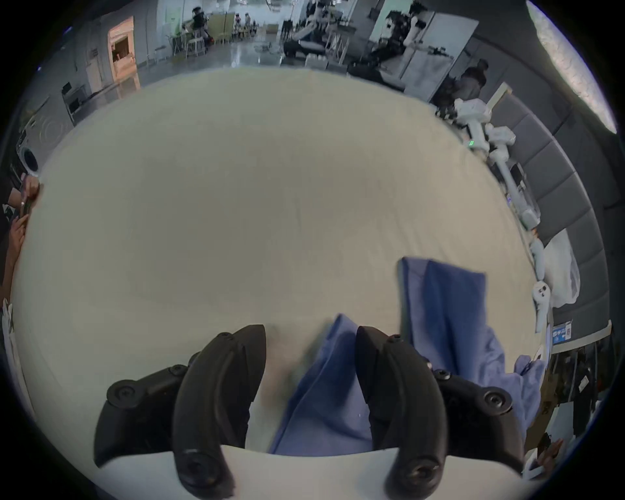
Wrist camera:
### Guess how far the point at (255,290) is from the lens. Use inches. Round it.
Close to 4 inches.

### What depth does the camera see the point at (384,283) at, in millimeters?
I'd say 129 millimeters.

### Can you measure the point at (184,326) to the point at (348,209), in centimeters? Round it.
Straight line: 15 centimeters.

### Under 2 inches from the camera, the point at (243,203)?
No.

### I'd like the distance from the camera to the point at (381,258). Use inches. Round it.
5 inches or so.

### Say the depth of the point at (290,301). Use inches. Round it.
Maybe 4 inches.

